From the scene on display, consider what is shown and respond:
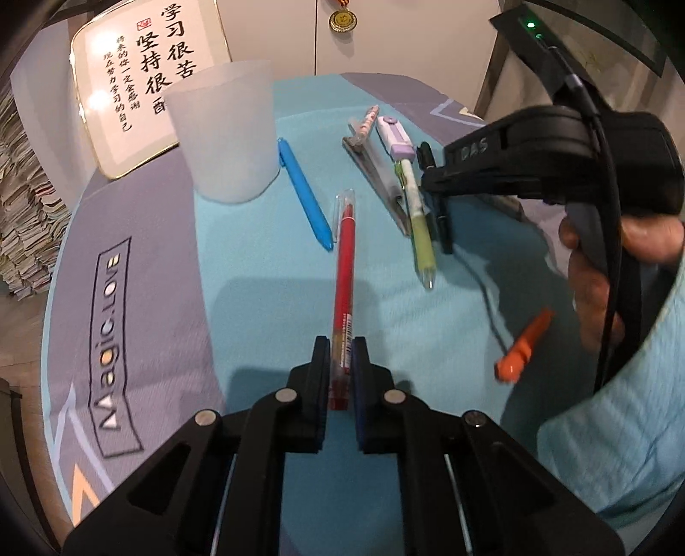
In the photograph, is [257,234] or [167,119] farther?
[167,119]

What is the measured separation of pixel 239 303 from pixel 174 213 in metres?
0.108

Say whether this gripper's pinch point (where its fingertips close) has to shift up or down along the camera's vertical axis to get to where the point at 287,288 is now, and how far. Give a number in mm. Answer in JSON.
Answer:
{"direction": "up", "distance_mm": 30}

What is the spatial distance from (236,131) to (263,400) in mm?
149

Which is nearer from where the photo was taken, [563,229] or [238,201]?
[563,229]

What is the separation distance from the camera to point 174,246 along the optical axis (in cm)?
15.8

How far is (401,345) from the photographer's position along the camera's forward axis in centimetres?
13.1

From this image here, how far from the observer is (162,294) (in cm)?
13.8

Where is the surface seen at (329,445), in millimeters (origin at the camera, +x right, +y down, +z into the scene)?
(-7, 76, 103)

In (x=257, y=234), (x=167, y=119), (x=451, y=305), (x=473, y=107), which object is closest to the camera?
(x=451, y=305)

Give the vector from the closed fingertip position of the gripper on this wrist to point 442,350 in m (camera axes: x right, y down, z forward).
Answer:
(0.053, 0.004, 0.000)

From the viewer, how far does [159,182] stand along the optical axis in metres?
0.196

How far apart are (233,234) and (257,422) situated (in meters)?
0.134

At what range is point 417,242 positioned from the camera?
159 mm

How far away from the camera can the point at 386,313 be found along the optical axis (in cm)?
14.1

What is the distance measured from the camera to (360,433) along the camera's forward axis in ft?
0.232

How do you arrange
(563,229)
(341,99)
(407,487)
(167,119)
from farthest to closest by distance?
1. (341,99)
2. (167,119)
3. (563,229)
4. (407,487)

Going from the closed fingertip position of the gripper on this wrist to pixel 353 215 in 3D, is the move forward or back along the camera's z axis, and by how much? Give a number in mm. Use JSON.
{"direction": "forward", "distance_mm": 41}

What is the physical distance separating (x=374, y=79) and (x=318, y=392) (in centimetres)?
49.1

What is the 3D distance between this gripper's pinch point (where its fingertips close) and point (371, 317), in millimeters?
22

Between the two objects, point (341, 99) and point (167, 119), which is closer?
point (167, 119)

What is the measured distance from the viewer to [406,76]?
0.406 m

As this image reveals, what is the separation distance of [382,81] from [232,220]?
0.394 meters

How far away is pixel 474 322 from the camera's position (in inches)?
5.51

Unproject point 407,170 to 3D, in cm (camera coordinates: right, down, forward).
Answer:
(5.3, -8.9, 19.8)

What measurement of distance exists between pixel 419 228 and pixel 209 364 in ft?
0.491

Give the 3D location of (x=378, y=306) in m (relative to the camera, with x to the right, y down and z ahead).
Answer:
(0.019, 0.015, 0.143)
